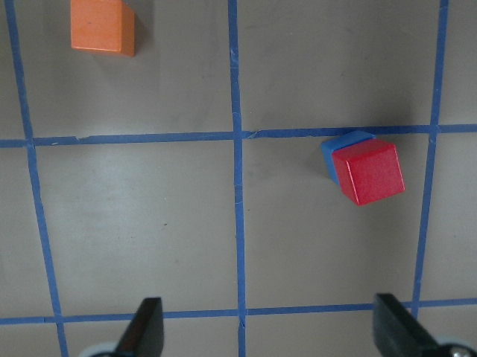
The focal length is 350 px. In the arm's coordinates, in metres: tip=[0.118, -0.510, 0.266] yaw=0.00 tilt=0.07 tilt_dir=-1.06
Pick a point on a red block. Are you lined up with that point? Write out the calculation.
Red block: pixel (368, 170)
Where the gripper would land: (243, 190)
Offset right in the picture ≈ 0.116 m
Offset up in the picture ≈ 0.035 m
Picture right, in the arm's axes = (cos(yaw), sin(yaw)) = (cos(0.00), sin(0.00)) = (1.000, 0.000)
Picture up, in the arm's axes = (-sin(yaw), cos(yaw)) = (0.000, 1.000)
Move = offset right × picture right + offset up × picture up = 0.116 × (1.000, 0.000) + 0.035 × (0.000, 1.000) = (0.116, 0.035) m
Target = tip + move = (0.118, -0.510) + (0.116, 0.035) = (0.234, -0.475) m
Length of the move = √(0.116² + 0.035²) = 0.121 m
Lined up (within 0.02 m)? 0.121 ≥ 0.02, so no
